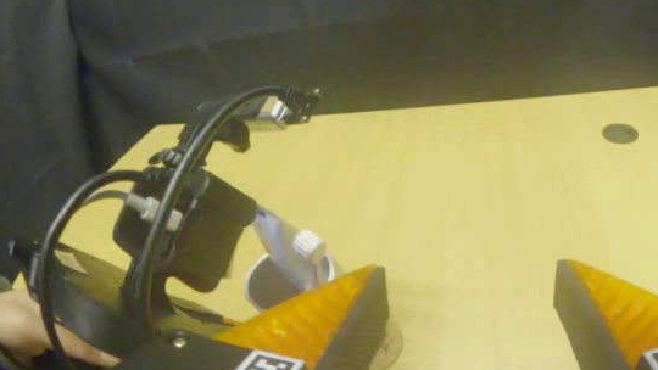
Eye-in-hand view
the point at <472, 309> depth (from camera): 314 mm
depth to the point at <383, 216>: 455 mm
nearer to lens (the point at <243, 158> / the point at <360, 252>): the point at <360, 252>
